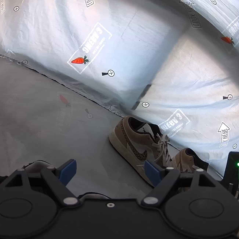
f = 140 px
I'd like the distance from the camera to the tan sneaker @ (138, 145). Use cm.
around 31.0 cm

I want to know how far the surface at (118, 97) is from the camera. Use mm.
around 559 mm

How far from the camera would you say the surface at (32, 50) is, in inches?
around 18.9 in

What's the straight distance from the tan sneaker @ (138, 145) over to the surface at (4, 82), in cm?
around 47.0 cm

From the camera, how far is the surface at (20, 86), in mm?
around 355 mm

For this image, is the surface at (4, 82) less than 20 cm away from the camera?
no

